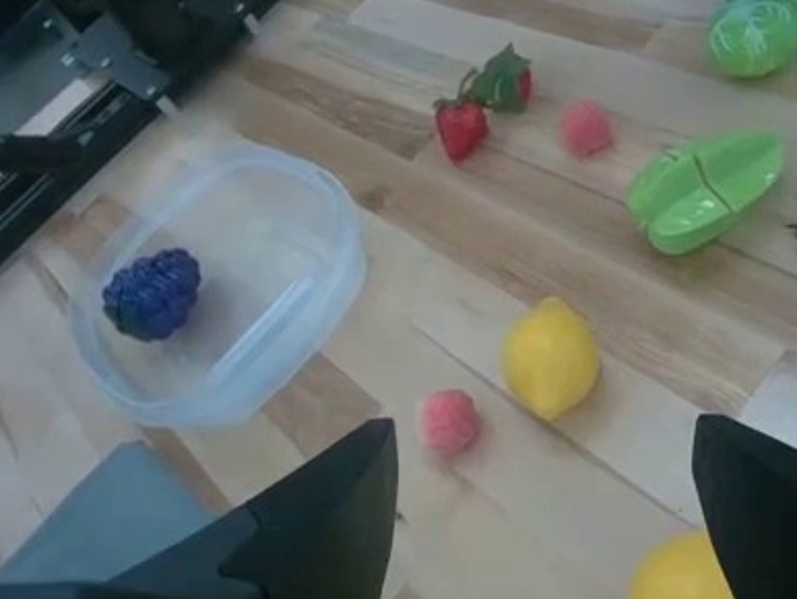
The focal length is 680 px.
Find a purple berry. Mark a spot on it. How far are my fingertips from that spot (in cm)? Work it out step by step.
Where the fingertips would meet: pixel (550, 440), depth ≈ 10.9 cm
Purple berry: pixel (153, 294), depth ≈ 40.0 cm
Forward = object depth - fingertip depth = 40.0 - 10.9 = 29.1 cm
Right of the fingertips ≈ -20.8 cm
Down from the fingertips ≈ -3.7 cm
Distance = √(forward² + right² + down²) = √(29.1² + (-20.8)² + (-3.7)²) = 36.0 cm
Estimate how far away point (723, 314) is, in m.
0.310
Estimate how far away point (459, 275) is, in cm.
37.6
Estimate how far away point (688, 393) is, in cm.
29.6
